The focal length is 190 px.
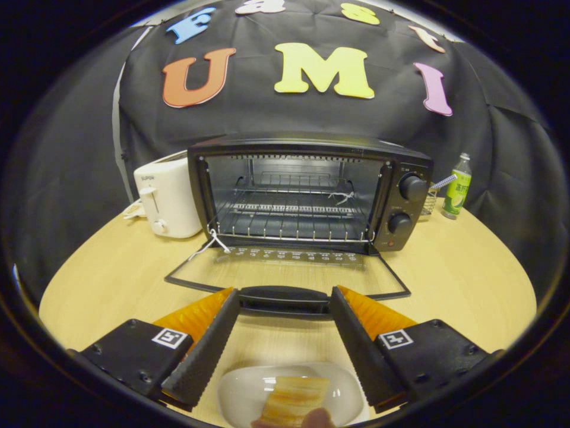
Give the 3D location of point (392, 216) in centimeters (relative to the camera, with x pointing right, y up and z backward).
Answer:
(15.1, -0.3, -24.0)

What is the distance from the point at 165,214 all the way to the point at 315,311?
0.30 metres

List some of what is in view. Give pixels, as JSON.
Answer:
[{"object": "small white plate", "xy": [236, 395]}]

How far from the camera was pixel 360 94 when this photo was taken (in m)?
0.50

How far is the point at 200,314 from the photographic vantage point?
3.69 inches

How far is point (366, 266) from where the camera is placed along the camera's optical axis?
27.1 centimetres

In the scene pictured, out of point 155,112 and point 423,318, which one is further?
point 155,112

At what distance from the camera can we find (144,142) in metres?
0.57

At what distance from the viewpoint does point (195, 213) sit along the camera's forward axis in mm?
321

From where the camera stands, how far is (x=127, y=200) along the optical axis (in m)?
0.65

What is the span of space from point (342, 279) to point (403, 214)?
138 millimetres

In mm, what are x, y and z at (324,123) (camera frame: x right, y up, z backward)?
(130, 346, -564)

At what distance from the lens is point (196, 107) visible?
523 millimetres

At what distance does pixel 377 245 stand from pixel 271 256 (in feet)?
0.56

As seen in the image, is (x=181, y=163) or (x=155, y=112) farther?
(x=155, y=112)

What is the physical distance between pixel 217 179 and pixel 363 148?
21.6 centimetres

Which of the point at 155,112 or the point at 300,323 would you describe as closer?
the point at 300,323

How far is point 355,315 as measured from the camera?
94 millimetres
